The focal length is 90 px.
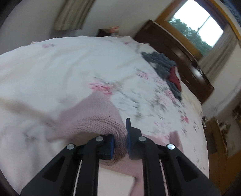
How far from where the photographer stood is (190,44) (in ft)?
3.714

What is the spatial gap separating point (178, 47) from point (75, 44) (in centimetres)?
155.1

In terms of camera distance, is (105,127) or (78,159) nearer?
(78,159)

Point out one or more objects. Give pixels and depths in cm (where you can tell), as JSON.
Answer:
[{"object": "dark wooden headboard", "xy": [173, 48], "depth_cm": 123.1}, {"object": "window", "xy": [196, 24]}]

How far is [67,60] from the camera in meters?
0.321

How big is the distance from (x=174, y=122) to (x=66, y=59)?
27.31 inches

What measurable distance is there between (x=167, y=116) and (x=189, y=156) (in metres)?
0.324

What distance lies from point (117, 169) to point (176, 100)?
81.4 cm

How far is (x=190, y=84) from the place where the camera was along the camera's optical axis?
4.277 feet

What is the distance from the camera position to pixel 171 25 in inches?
44.37

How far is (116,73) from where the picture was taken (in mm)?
473

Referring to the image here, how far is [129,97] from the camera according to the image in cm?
42.9

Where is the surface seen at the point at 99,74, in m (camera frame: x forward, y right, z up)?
(0.393, -0.091, 0.099)

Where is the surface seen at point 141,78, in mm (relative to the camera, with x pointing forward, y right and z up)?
(611, 141, 133)

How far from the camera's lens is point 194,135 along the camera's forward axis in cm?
58.2

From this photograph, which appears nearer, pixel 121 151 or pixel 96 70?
pixel 121 151

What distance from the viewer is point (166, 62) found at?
0.977 metres

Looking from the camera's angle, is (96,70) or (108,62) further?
(108,62)
